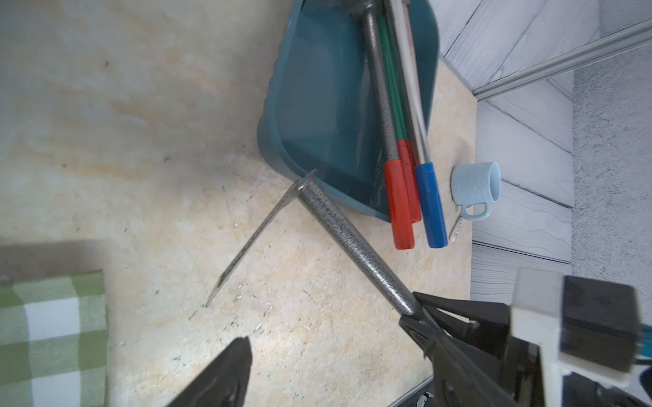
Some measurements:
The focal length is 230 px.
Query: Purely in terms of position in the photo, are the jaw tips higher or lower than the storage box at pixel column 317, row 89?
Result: lower
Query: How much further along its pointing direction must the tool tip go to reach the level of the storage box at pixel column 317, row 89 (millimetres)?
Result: 293 mm
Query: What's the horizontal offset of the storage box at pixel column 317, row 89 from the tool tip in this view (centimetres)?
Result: left by 2.3 cm
